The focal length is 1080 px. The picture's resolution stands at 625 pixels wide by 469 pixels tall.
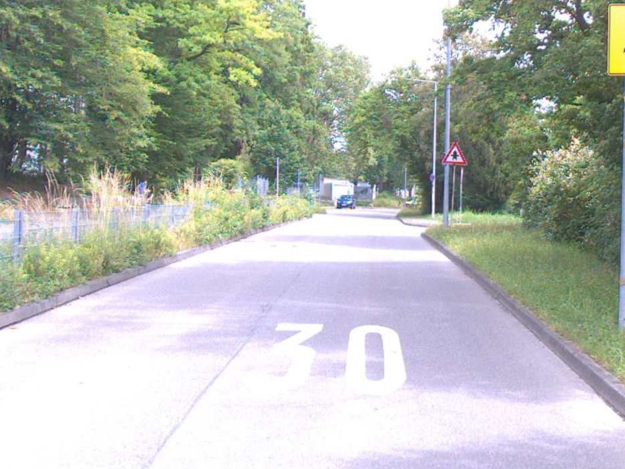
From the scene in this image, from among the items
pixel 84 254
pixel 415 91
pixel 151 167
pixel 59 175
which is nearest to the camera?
pixel 84 254

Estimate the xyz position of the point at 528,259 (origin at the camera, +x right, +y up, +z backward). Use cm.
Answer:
(355, -40, -1759)

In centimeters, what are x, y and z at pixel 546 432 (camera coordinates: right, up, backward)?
(147, -119, -674)

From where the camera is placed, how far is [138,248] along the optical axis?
18.5 metres

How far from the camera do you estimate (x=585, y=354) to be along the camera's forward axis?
9.17 metres

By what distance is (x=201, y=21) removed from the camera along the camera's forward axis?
5014 centimetres

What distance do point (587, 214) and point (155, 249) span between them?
9296 millimetres

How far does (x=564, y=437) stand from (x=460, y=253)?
1724 centimetres

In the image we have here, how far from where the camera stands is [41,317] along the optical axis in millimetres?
12416

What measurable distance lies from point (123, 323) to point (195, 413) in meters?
4.74

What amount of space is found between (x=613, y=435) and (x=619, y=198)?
987 centimetres

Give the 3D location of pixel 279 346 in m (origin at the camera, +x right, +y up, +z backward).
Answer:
(-0.31, -1.00, -10.28)

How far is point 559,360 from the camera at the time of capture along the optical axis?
9493mm

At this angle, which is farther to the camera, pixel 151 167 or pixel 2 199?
pixel 151 167

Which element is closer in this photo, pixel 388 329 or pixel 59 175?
pixel 388 329

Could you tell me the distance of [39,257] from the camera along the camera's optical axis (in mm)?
13620

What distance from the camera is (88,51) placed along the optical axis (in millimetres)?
36898

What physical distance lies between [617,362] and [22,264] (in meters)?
7.22

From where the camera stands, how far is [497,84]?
28393mm

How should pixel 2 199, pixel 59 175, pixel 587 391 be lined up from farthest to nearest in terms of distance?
pixel 59 175
pixel 2 199
pixel 587 391

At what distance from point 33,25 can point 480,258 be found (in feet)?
68.5

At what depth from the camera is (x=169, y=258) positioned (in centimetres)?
2042

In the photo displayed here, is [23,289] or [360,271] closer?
[23,289]
